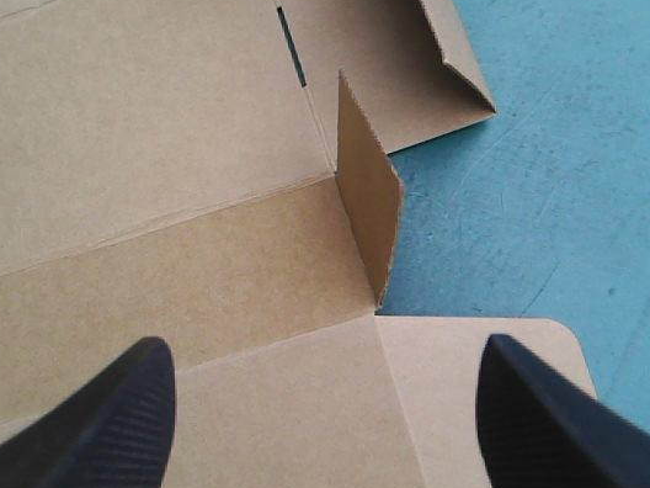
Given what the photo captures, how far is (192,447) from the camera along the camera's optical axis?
33.5cm

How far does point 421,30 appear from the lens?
391mm

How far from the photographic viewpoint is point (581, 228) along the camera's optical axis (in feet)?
1.172

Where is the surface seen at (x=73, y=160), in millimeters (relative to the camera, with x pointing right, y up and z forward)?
(-163, 54, 391)

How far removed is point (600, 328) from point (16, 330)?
337 mm

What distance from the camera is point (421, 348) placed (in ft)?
1.077

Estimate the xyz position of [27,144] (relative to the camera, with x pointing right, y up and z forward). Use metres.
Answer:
(-0.195, 0.065, 0.395)

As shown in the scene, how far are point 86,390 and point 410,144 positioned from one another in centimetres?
30.3

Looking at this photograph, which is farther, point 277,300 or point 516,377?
point 277,300

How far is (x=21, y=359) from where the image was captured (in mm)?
360

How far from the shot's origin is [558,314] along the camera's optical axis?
1.142ft

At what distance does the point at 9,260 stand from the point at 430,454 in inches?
10.87

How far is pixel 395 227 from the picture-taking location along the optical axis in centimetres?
27.2

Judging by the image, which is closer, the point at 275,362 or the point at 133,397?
the point at 133,397

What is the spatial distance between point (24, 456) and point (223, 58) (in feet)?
1.161

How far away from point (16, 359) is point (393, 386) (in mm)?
220

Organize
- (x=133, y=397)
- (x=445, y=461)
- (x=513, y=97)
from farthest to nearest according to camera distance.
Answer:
(x=513, y=97)
(x=445, y=461)
(x=133, y=397)

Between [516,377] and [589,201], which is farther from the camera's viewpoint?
[589,201]

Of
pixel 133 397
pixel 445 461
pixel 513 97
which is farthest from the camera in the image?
pixel 513 97

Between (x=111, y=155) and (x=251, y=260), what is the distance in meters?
0.118

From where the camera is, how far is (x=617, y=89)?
37.3 centimetres

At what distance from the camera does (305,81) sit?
1.280 feet

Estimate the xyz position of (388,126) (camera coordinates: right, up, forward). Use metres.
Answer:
(0.040, 0.074, 0.378)
